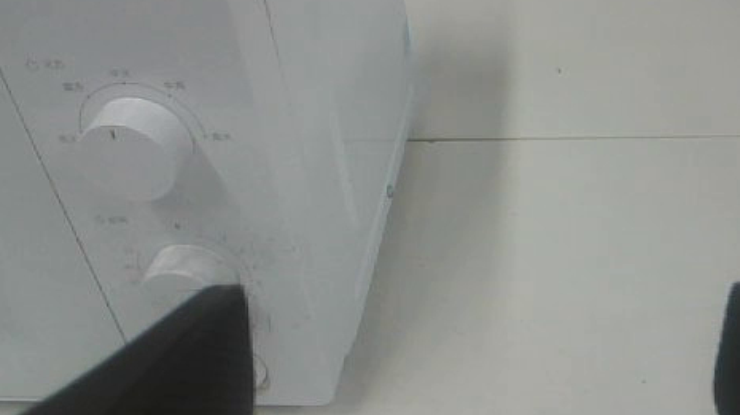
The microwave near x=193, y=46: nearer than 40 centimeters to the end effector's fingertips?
Yes
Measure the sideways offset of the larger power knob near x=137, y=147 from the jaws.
Left 12.1 centimeters
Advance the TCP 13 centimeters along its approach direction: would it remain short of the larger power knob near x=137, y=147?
Yes
